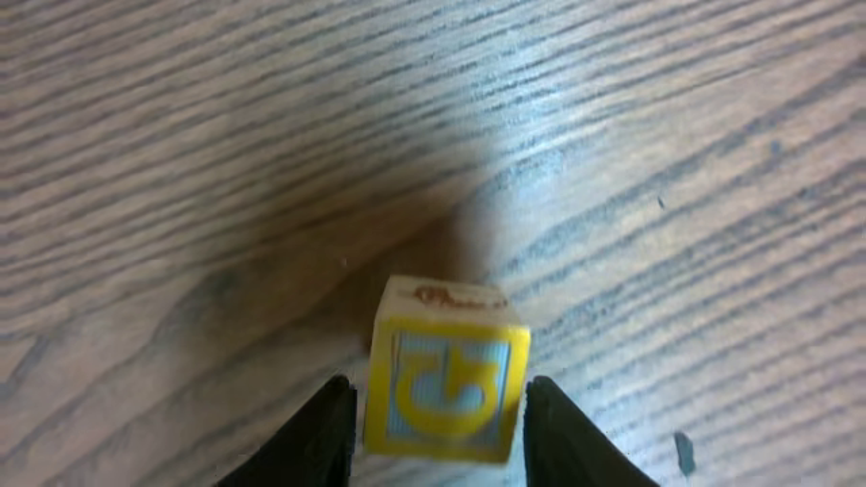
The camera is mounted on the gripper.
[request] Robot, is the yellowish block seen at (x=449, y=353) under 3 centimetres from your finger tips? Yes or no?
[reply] Yes.
